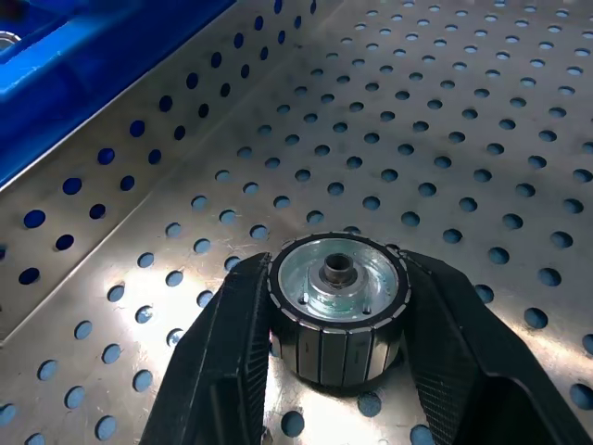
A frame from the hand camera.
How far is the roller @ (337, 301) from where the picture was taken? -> The roller @ (337, 301) sits about 83 millimeters away.
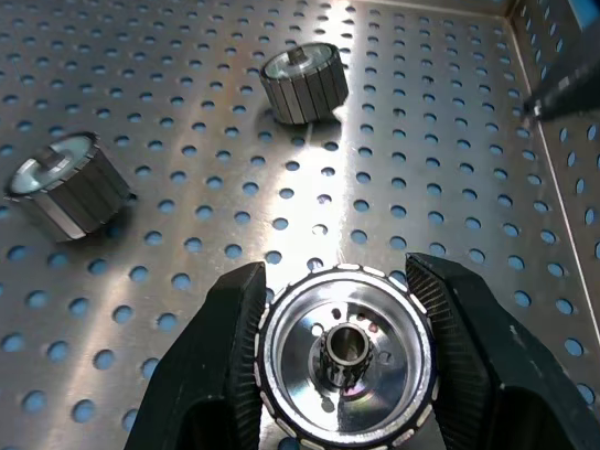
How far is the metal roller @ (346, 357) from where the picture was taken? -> The metal roller @ (346, 357) sits about 87 millimeters away.
